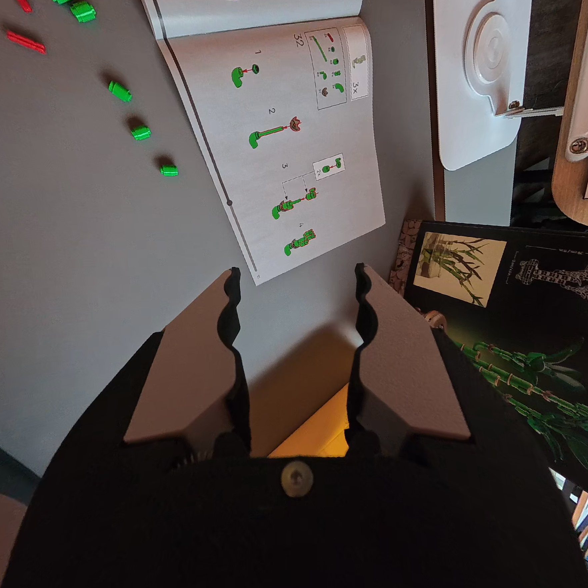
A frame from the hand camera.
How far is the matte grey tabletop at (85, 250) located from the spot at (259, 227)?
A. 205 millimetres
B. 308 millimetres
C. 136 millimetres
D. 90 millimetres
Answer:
C. 136 millimetres
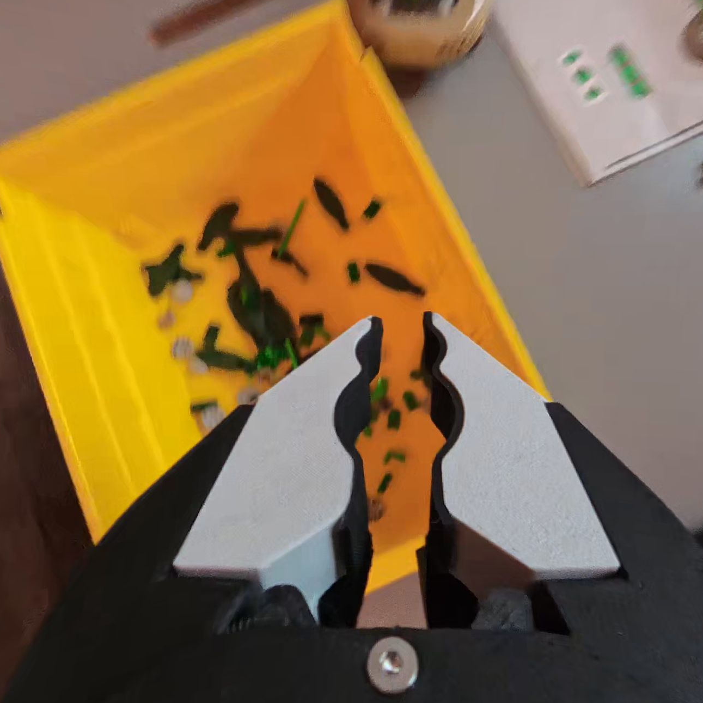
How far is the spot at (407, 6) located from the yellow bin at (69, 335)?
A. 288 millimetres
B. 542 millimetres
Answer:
A. 288 millimetres
